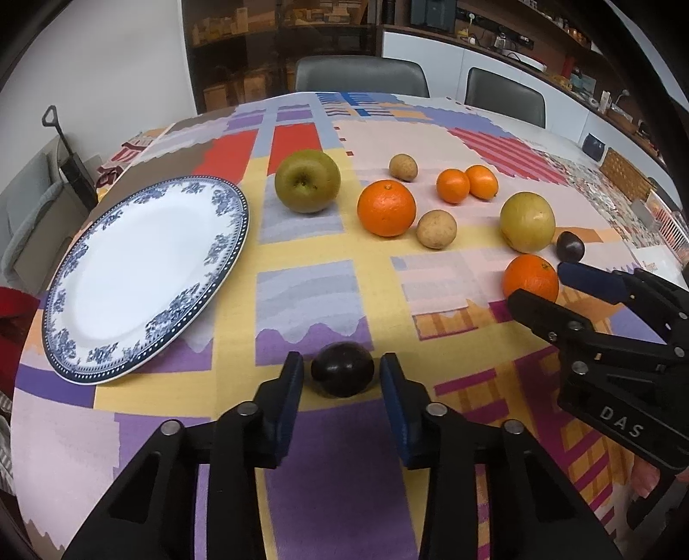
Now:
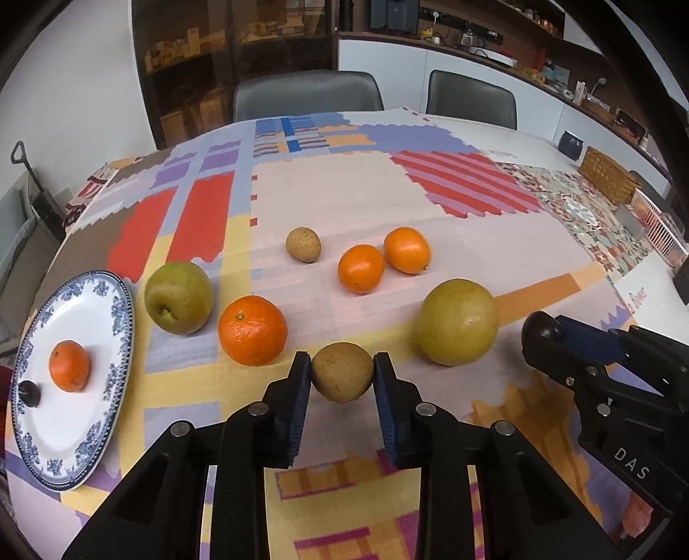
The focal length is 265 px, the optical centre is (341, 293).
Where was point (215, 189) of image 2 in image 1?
[299, 132]
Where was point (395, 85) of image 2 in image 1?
[434, 79]
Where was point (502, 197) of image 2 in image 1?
[538, 170]
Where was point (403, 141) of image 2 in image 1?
[454, 121]
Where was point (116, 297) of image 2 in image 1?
[218, 190]
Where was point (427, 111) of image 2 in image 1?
[466, 103]
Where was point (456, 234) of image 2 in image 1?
[509, 185]
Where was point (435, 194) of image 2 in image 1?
[488, 159]
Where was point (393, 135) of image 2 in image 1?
[444, 116]
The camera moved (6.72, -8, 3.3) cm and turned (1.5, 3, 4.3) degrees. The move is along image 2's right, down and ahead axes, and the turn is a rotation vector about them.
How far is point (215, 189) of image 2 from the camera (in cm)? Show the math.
Same point in image 1: (299, 132)
Lens distortion: too large to triangulate
Depth ~ 28.1 cm
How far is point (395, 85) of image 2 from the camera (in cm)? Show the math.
Same point in image 1: (434, 79)
Lens distortion: too large to triangulate
Depth ~ 85.1 cm
